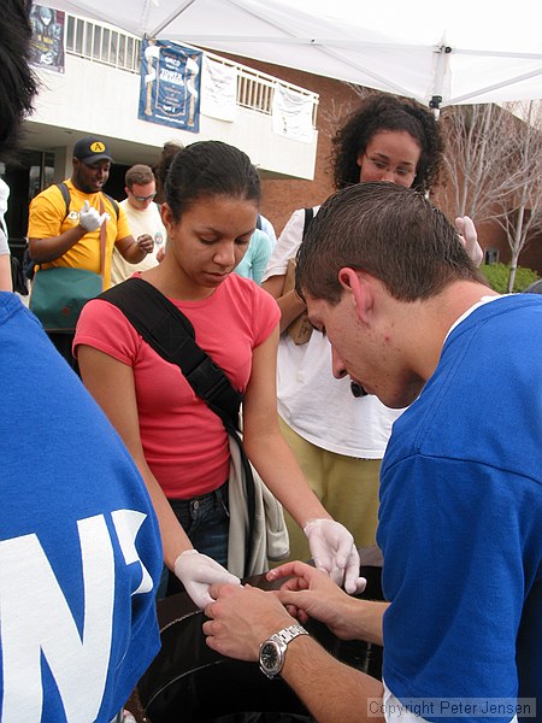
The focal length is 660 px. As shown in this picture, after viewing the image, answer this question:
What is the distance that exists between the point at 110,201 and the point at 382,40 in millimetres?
1973

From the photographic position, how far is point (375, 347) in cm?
122

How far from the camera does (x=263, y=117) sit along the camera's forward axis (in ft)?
48.8

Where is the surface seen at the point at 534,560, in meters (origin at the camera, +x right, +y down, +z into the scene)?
(0.35, 0.26, 0.88)

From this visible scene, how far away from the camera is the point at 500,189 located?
1641 centimetres

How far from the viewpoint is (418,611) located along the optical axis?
3.13 ft

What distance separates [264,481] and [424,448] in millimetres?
1072

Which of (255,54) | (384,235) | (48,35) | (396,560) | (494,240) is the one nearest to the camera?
(396,560)

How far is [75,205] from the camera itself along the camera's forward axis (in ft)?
13.5

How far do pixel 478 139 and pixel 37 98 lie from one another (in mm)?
16475

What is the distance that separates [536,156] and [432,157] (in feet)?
50.3

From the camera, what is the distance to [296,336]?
2.42m

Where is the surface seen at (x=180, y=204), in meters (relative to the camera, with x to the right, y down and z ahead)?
(-0.24, -0.42, 1.77)

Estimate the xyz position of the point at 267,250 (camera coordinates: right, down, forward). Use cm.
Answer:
(-2, -69, 407)

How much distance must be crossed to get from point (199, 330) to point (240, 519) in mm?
533

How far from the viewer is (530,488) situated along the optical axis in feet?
2.74

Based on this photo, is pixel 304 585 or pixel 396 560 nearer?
pixel 396 560

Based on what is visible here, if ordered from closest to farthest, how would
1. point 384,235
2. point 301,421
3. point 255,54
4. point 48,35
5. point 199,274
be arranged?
point 384,235 → point 199,274 → point 301,421 → point 255,54 → point 48,35

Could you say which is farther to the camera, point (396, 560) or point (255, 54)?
point (255, 54)

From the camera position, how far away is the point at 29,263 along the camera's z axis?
4.61 metres

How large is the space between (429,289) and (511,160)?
57.1ft

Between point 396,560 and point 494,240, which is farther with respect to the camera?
point 494,240

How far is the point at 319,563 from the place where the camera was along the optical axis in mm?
1677
